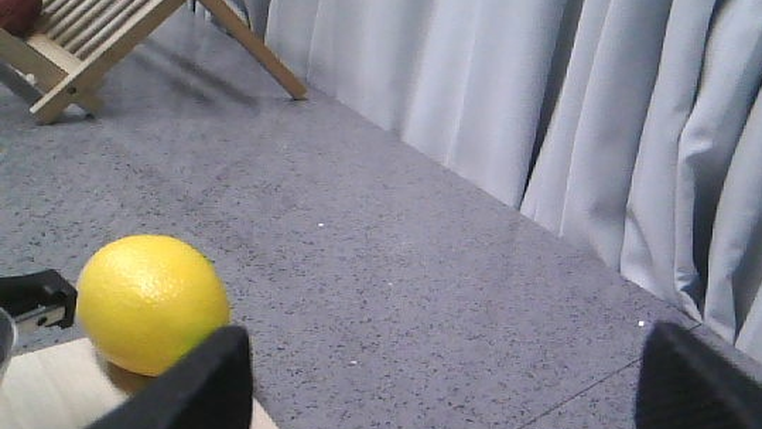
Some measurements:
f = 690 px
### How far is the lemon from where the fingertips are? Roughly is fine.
10 inches

